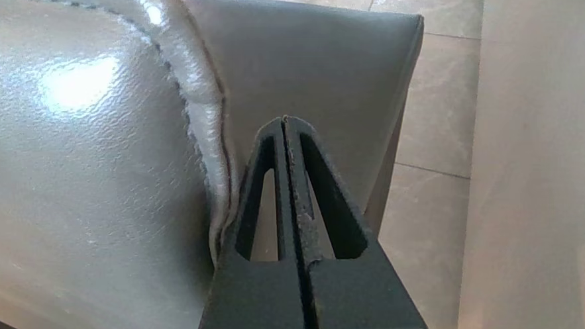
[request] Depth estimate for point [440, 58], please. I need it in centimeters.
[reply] About 133.3 cm.
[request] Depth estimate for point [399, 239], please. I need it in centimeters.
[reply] About 92.9 cm.
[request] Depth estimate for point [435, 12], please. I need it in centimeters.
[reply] About 150.8 cm.
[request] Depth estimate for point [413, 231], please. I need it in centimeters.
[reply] About 94.0 cm.
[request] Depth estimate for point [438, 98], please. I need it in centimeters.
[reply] About 121.6 cm.
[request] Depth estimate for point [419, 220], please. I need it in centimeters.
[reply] About 95.7 cm.
